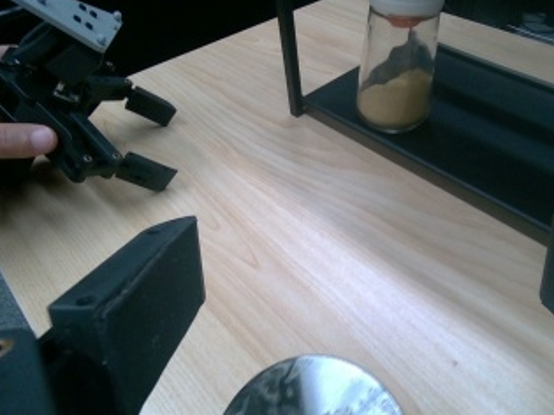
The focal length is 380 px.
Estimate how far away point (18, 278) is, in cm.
23.9
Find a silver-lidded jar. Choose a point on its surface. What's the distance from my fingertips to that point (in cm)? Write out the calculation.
Where the fingertips would meet: pixel (364, 226), depth ≈ 11.2 cm
Silver-lidded jar: pixel (400, 46), depth ≈ 27.3 cm
Ahead = object depth - fingertip depth = 27.3 - 11.2 = 16.1 cm
Right of the fingertips ≈ 3.8 cm
Down from the fingertips ≈ -11.9 cm
Straight-line distance = √(ahead² + right² + down²) = √(16.1² + 3.8² + (-11.9)²) = 20.4 cm
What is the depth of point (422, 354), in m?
0.209
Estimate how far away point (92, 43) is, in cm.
23.3
